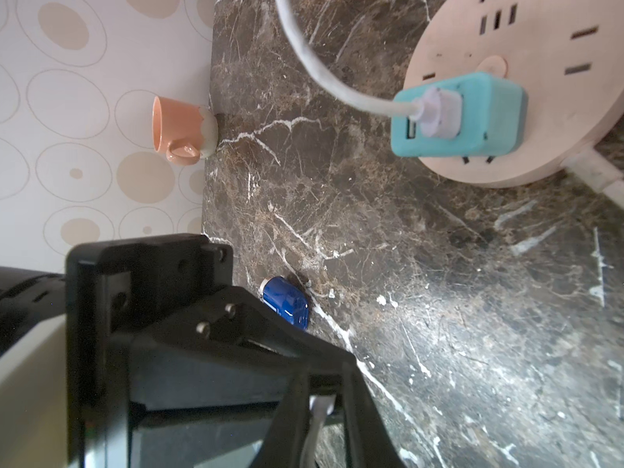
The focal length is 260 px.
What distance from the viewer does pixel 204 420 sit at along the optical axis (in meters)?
0.10

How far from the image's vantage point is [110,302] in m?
0.10

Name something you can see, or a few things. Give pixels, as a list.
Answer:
- white cable (318, 406)

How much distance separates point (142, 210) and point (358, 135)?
0.56m

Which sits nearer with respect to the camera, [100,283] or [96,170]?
[100,283]

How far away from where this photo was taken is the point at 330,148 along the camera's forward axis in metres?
0.26

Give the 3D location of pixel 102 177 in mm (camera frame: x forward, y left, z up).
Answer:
(545, 414, 105)

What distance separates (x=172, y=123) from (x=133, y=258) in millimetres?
415

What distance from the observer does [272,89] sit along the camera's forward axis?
34.3 centimetres

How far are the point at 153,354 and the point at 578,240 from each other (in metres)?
0.19

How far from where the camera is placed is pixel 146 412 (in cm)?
9.7

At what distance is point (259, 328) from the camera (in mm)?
133

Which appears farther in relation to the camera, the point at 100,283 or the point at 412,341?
the point at 412,341

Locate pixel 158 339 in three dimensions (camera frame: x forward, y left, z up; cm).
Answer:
(9.4, 5.3, -3.4)

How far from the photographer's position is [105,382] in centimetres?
9.7

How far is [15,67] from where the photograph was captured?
437 mm

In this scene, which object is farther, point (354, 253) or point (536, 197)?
point (354, 253)

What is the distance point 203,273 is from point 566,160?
0.593 feet
